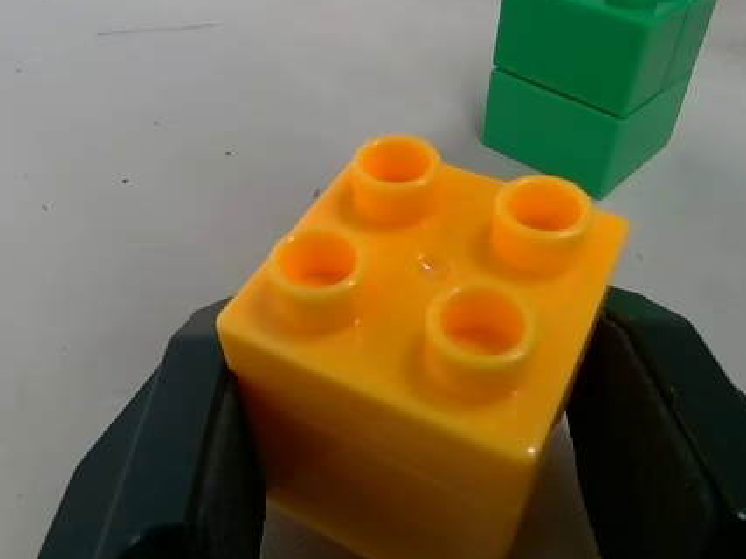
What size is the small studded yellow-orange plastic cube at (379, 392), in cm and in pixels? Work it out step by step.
Actual span ≈ 4.8 cm
Edges: (327, 535), (462, 170)
Span in pixels = √((462 - 327)² + (535 - 170)²) = 389 px
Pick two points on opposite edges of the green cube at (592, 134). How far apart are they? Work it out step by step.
Actual span ≈ 4.1 cm
Edges: (484, 133), (670, 136)
Span in pixels = √((670 - 484)² + (136 - 133)²) = 186 px
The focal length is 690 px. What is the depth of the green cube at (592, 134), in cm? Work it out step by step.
Depth = focal length × actual span / span in pixels = 690 × 4.1 / 186 = 15.2 cm
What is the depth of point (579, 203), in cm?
7.7
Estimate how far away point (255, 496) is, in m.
0.082
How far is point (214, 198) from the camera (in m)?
0.143
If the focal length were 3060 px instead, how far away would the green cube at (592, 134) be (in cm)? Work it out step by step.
Depth = focal length × actual span / span in pixels = 3060 × 4.1 / 186 = 67.5 cm
